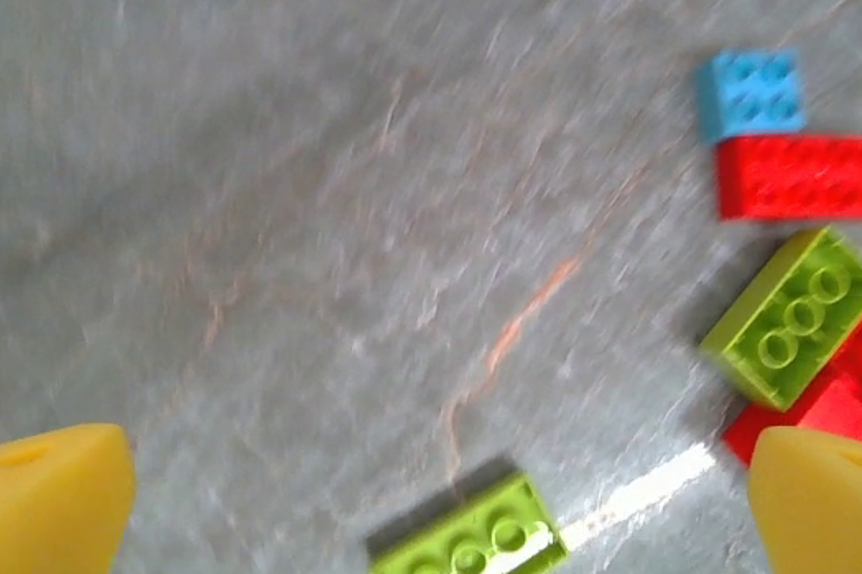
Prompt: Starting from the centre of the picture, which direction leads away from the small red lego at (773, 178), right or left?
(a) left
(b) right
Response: (a) left

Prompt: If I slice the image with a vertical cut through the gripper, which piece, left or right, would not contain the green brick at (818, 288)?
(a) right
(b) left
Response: (b) left

